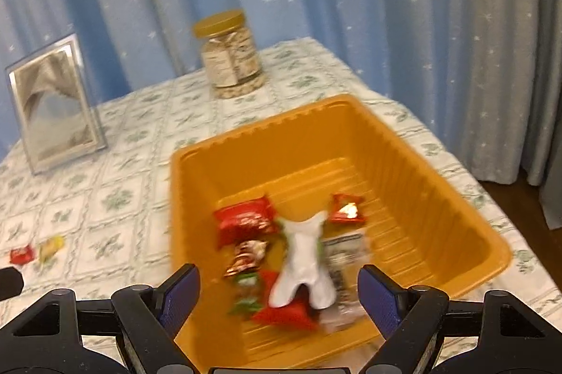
**Question:** If the red packet at 344,212 is dragged toward the red candy at 246,220, which side of the red packet at 344,212 trails, right or left?
A) left
B) right
**Answer:** B

**Question:** Scanning the image like a line of English text, which would you come to first, the red packet at 344,212 or the red candy at 246,220?
A) the red candy
B) the red packet
**Answer:** A

